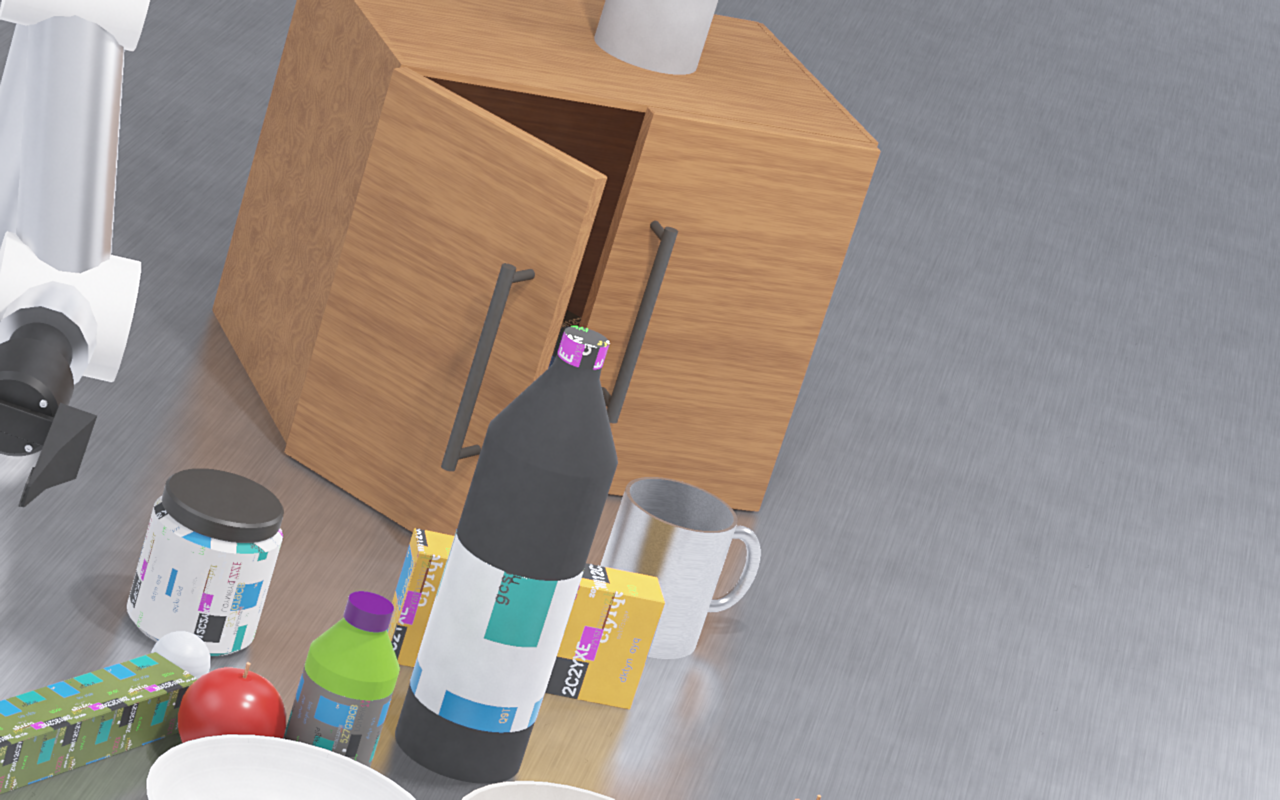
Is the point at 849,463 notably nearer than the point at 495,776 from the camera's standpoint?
No

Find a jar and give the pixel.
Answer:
(207,559)

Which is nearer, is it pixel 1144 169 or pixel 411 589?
pixel 411 589

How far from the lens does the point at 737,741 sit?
2755 mm

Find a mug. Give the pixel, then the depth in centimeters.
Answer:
(679, 554), 280.6 centimeters

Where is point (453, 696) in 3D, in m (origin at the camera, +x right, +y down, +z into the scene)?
(-0.123, 0.195, 2.561)

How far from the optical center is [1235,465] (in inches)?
140.50

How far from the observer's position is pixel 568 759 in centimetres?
265.4

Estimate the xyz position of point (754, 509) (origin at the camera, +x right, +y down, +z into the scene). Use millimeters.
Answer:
(92, 88, 3135)

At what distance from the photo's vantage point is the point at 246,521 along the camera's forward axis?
260.3 centimetres

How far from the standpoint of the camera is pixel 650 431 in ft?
10.064

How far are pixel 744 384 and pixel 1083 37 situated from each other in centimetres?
184.0

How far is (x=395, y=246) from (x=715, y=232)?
0.271 metres

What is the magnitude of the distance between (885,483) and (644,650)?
0.593m

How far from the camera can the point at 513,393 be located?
2.833 m

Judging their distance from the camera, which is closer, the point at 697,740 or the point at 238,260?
the point at 697,740

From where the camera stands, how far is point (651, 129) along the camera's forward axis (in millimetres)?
2944

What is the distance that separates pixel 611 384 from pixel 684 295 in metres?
0.091

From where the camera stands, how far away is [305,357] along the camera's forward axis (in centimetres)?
297.8
